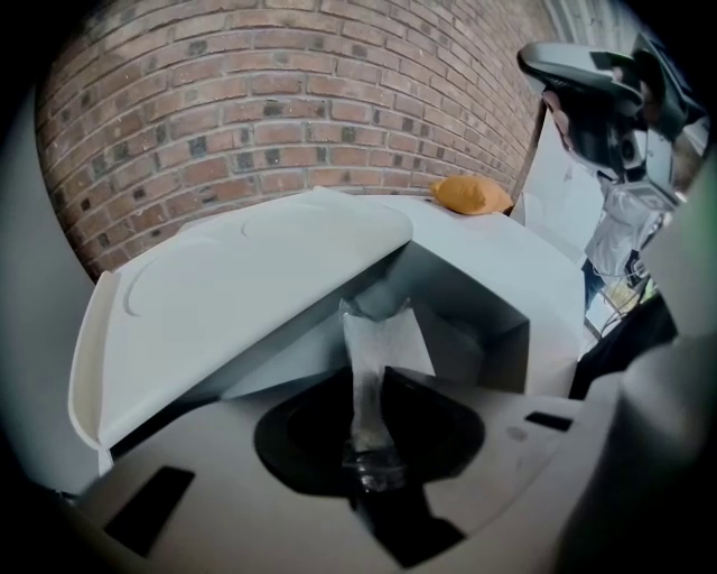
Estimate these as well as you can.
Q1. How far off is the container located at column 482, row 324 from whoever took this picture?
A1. 0.128 meters

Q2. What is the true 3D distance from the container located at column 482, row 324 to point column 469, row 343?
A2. 0.024 meters

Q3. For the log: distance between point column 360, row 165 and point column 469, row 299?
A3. 0.478 meters

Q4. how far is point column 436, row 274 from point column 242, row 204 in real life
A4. 0.465 meters

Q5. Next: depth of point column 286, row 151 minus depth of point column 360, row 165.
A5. -0.106 meters

